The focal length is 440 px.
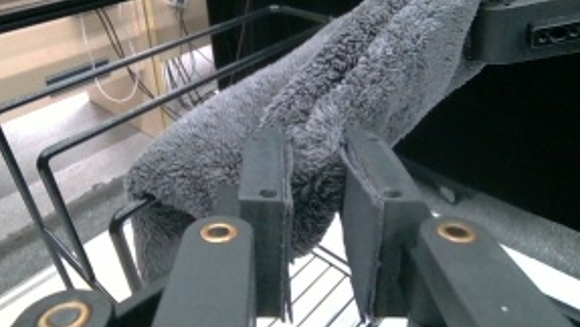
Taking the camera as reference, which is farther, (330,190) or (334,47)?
(334,47)

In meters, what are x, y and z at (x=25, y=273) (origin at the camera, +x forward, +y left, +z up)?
(1.218, 0.752, -0.313)

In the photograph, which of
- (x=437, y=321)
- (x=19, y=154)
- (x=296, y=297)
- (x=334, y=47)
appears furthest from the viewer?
(x=19, y=154)

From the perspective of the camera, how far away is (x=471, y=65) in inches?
7.03

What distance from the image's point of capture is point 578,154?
1.086m

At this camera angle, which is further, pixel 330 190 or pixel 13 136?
pixel 13 136

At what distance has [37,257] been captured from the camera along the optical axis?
126.2 centimetres

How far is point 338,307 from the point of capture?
0.419 meters

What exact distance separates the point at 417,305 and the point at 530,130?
47.77 inches

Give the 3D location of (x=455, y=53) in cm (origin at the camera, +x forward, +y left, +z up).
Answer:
(14.9, -5.6, 3.7)

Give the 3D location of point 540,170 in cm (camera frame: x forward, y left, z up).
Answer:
(117.3, -65.0, -1.7)

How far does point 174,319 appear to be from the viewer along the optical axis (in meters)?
0.054

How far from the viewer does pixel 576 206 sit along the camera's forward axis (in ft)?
3.815

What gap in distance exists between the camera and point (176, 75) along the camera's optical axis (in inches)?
66.98

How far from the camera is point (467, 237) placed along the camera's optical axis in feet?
0.231

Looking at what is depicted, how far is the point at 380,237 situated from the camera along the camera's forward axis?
0.076m

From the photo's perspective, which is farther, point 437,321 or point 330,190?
point 330,190

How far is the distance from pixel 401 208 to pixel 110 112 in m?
2.065

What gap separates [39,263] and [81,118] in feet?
2.797

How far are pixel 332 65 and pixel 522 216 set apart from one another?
4.596 ft

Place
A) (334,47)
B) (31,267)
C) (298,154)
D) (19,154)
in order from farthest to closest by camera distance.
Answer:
(19,154), (31,267), (334,47), (298,154)

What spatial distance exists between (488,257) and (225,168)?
0.057 meters

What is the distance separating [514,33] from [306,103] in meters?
0.106
